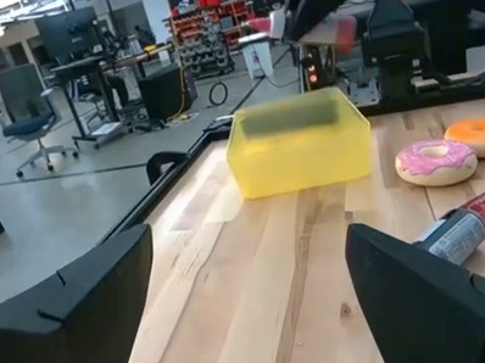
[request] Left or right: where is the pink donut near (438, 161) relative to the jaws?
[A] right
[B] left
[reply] [A] right
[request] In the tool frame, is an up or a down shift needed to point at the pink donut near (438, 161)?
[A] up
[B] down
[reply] [B] down
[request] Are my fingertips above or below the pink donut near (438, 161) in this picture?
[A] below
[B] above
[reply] [A] below
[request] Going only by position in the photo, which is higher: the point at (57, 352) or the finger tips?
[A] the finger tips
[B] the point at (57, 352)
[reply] [A] the finger tips
